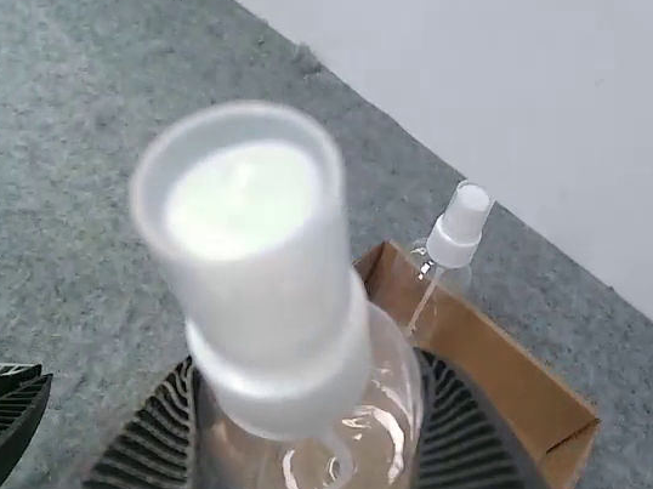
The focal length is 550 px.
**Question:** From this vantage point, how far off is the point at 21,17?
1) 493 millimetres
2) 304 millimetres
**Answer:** 1

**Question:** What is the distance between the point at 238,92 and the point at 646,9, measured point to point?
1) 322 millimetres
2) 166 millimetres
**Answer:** 1

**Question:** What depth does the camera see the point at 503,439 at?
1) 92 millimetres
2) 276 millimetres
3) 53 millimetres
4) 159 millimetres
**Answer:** 1

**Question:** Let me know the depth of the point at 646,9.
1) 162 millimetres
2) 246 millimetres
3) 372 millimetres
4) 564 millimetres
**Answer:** 3

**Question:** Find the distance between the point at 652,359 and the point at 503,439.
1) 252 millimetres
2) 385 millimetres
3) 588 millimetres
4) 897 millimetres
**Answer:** 2

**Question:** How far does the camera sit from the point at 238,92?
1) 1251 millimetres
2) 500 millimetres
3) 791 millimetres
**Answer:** 2

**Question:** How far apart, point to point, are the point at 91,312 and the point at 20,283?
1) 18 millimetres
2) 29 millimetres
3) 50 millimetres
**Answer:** 3

